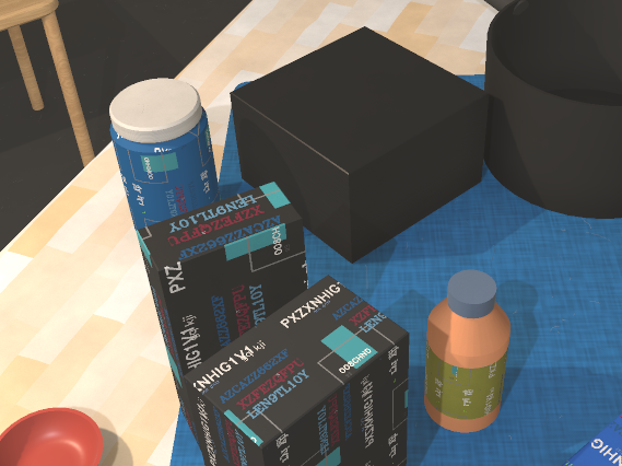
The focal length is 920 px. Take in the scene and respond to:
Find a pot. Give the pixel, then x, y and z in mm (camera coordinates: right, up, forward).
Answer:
(598, 67), at (280, 162, 900)

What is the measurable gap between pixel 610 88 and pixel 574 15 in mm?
88

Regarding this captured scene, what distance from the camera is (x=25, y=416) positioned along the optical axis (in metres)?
0.639

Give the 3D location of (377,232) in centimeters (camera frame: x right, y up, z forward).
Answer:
(5.5, 0.0, 76.1)

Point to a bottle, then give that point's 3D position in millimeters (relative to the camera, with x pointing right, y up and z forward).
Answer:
(466,354), at (98, -77, 578)

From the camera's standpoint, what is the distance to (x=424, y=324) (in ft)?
2.321

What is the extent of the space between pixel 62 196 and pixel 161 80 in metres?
0.170

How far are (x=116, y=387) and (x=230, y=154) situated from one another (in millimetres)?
283

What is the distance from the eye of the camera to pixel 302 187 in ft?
2.510

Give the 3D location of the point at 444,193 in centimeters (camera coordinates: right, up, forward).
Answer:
(11.5, 3.5, 79.7)

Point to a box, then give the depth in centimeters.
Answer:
[361, 138], 72.8 centimeters

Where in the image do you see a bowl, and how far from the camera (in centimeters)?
(44, 455), 63.4 centimeters

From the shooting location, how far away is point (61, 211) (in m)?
0.832

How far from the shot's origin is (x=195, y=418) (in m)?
0.503

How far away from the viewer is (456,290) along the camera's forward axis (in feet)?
1.876

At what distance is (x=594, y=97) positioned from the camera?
0.907m

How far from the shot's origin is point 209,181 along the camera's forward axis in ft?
2.500
